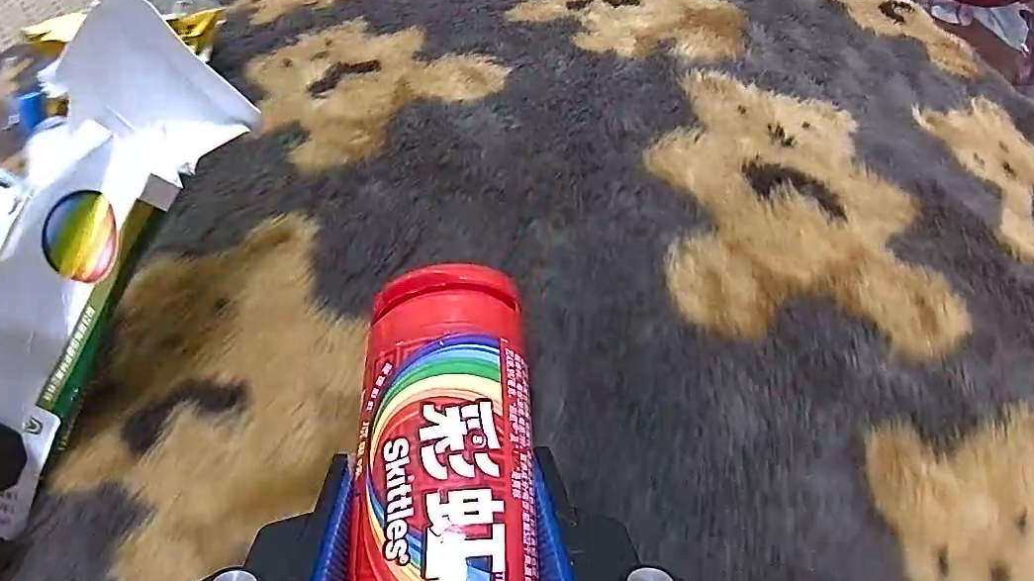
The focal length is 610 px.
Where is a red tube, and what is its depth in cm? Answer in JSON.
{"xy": [443, 577], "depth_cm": 8.8}
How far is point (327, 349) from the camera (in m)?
0.156
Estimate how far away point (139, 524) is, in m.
0.134
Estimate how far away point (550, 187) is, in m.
0.178
